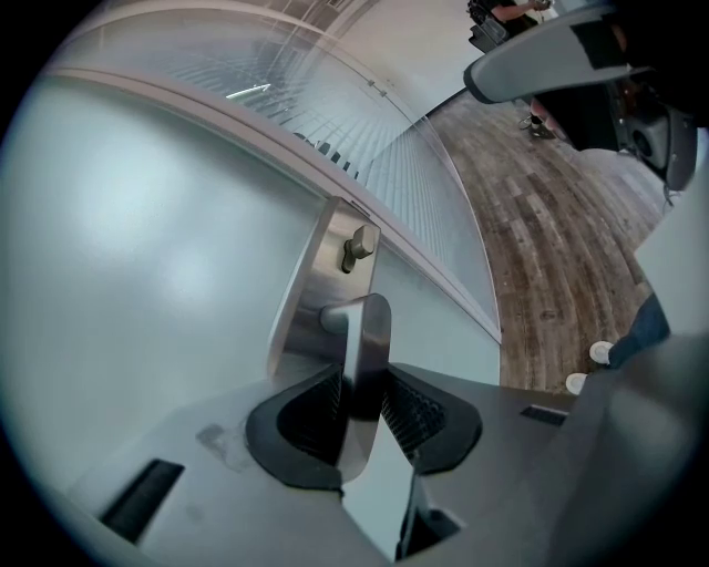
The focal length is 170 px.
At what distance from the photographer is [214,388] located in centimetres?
9.1

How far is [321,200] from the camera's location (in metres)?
0.195

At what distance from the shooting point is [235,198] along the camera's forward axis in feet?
0.444

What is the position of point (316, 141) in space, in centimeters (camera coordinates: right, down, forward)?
(-6.7, -22.9, 21.9)

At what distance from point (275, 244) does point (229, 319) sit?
81mm

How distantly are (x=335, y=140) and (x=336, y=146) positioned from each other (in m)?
0.021

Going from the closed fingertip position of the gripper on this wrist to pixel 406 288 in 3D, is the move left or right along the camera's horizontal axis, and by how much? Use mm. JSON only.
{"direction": "right", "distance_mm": 74}

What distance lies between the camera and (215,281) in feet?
0.370

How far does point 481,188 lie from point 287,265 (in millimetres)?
1645

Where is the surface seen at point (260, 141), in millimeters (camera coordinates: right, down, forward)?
(-111, -163, 143)

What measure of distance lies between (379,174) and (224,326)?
0.376m

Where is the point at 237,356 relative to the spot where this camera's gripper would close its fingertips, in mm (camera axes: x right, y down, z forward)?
(-103, 5, 0)

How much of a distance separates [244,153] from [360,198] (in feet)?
0.522

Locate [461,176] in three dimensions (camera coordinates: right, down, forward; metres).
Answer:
(1.025, -1.049, 1.340)

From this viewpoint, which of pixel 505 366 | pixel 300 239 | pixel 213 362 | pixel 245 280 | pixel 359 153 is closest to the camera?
pixel 213 362

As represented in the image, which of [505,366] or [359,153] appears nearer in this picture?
[359,153]

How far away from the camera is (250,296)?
0.130 meters

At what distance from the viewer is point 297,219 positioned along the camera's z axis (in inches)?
6.87

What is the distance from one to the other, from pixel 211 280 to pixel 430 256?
1.137 ft

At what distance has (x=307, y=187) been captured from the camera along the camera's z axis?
18.3 centimetres

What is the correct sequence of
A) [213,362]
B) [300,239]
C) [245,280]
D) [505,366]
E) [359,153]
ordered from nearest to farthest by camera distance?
[213,362], [245,280], [300,239], [359,153], [505,366]

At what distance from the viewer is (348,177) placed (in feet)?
0.708

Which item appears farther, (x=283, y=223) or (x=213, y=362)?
(x=283, y=223)

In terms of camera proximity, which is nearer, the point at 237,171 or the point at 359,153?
the point at 237,171

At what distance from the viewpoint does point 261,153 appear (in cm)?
14.7

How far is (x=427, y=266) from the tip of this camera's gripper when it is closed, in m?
0.247

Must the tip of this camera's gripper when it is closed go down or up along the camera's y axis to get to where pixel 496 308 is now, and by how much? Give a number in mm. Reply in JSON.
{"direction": "down", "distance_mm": 84}
